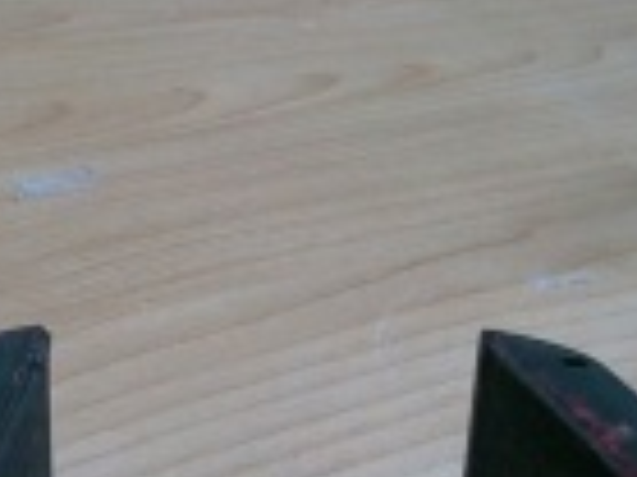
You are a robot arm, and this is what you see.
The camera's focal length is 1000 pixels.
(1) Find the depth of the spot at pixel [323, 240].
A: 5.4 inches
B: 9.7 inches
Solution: B
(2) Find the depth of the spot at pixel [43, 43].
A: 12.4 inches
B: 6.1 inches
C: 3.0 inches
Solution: A
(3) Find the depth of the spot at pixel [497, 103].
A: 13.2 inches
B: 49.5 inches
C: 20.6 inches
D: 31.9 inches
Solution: A
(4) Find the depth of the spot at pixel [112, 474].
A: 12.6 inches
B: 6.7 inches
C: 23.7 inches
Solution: B
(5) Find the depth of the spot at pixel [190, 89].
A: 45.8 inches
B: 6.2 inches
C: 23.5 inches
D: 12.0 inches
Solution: D
